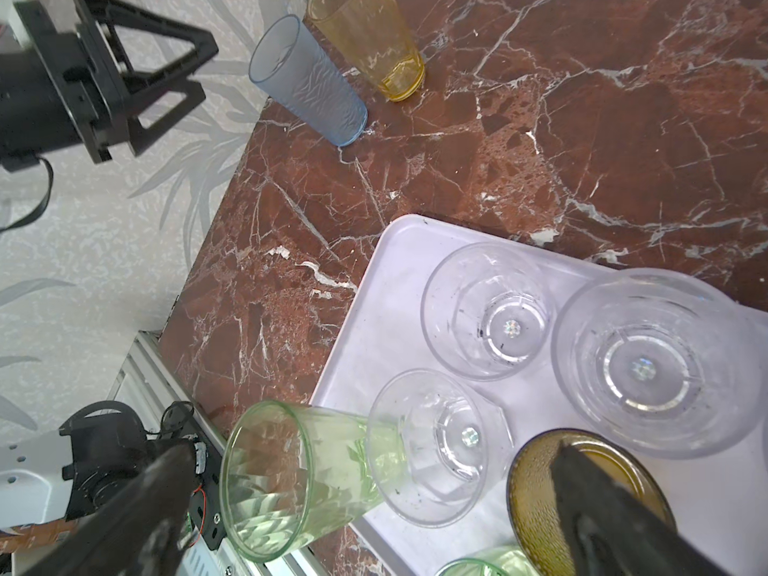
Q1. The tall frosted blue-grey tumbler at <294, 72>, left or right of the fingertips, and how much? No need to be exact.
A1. Left by 8 centimetres.

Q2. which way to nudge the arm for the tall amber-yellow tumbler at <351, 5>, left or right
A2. Left.

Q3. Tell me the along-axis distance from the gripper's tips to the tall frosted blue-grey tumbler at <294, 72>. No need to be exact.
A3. 38 centimetres.

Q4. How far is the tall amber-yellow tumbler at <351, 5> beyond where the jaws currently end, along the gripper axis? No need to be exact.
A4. 35 centimetres.

